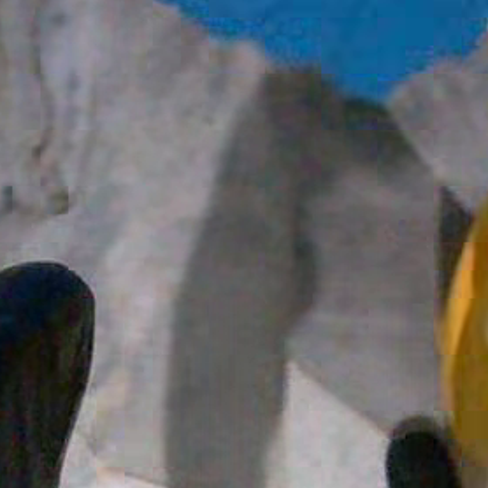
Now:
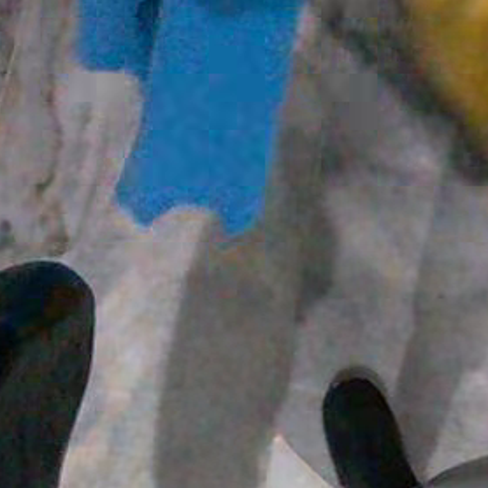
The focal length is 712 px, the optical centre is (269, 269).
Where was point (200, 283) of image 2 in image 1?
[200, 226]
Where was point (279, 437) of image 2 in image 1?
[294, 363]
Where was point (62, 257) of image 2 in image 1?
[66, 214]
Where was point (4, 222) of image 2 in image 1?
[7, 187]
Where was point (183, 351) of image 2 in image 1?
[191, 291]
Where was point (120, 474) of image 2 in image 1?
[143, 413]
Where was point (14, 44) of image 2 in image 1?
out of view
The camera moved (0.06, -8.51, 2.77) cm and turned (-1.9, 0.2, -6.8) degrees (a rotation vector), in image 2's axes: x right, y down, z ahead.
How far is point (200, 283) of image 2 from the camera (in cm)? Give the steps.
In image 1: (200, 226)
Lens distortion: small
Without the rotation = (200, 226) rotated by (1.9, -0.2, 6.8) degrees = (204, 194)
Shift in y = 194 - 283 = -89 px
Pixels from centre = 194 - 269 = -75 px
Depth = (focal length * move down - pixels from centre * move ahead) / shift = (712 * (-8.51) - (-75) * 2.77) / (-89) = (-6059.12 - (-207.75)) / (-89) = -5851.37 / (-89) = 65.7 cm
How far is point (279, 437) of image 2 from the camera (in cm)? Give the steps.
In image 1: (294, 363)
Lens distortion: small
Without the rotation = (294, 363) rotated by (1.9, -0.2, 6.8) degrees = (282, 341)
Shift in y = 341 - 437 = -96 px
Pixels from centre = 341 - 269 = 72 px
Depth = (focal length * move down - pixels from centre * move ahead) / shift = (712 * (-8.51) - 72 * 2.77) / (-96) = (-6059.12 - 199.44) / (-96) = -6258.56 / (-96) = 65.2 cm
